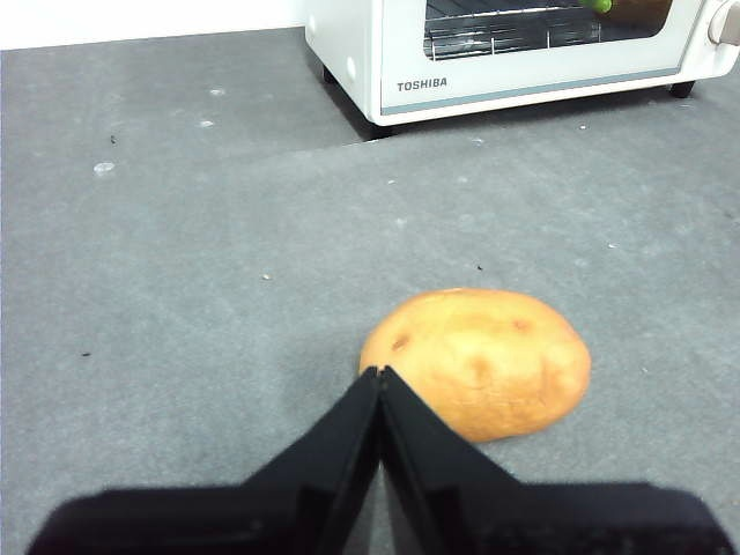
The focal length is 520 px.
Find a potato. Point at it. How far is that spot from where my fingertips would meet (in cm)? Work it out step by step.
Where the fingertips would meet: pixel (382, 404), depth ~ 12.3 cm
Potato: pixel (480, 360), depth ~ 19.2 cm
Ahead = object depth - fingertip depth = 19.2 - 12.3 = 6.9 cm
Right of the fingertips ~ 3.6 cm
Down from the fingertips ~ 0.0 cm
Straight-line distance = sqrt(ahead**2 + right**2 + down**2) = sqrt(6.9**2 + 3.6**2 + 0.0**2) = 7.8 cm
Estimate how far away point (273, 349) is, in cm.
26.8
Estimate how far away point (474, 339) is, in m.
0.196
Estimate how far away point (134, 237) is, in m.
0.338
